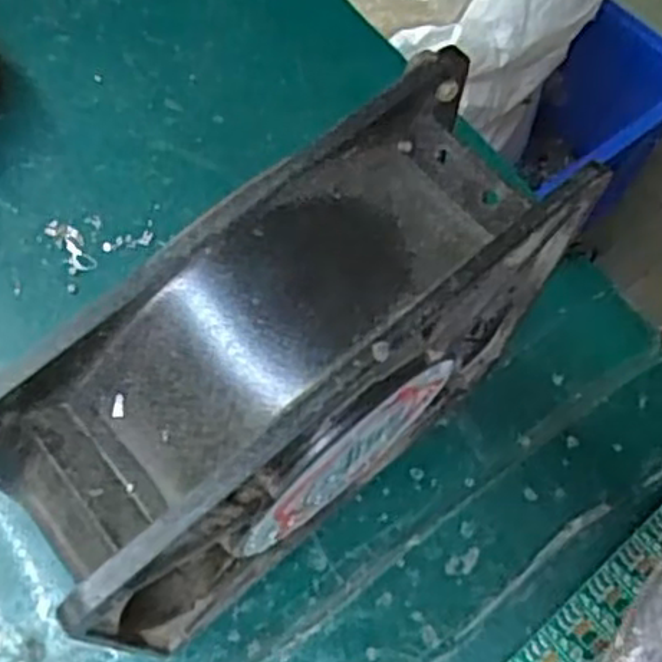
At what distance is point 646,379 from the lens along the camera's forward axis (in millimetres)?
272

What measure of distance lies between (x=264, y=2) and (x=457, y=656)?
0.226m

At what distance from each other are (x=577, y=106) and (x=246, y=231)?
42.24 inches

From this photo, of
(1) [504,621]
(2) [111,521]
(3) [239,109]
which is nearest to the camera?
(2) [111,521]

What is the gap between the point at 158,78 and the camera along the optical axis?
303 millimetres

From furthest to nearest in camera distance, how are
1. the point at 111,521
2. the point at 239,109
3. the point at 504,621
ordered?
the point at 239,109 > the point at 504,621 > the point at 111,521

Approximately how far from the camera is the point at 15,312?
0.269 m

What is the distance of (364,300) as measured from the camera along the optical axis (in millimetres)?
148

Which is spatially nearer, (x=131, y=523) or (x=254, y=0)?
(x=131, y=523)

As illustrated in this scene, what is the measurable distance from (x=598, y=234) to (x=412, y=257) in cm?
102.1

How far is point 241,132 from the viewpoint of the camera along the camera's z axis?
29.7cm

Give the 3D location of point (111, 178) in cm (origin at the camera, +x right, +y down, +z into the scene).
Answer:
(-7.4, -5.1, 28.7)

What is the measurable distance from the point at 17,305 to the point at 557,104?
982 millimetres

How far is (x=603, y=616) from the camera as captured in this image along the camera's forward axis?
245mm

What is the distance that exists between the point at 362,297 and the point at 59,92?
0.650ft

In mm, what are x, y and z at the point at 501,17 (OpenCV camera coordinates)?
(133, -243, 669)

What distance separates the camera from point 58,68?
0.990 feet

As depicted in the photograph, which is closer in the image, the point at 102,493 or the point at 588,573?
the point at 102,493

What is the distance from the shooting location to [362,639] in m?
0.242

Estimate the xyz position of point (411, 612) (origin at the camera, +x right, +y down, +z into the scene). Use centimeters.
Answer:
(2.0, 7.3, 24.5)

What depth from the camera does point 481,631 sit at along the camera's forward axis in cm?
24.4

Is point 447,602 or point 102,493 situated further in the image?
point 447,602

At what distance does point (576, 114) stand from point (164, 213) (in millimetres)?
969
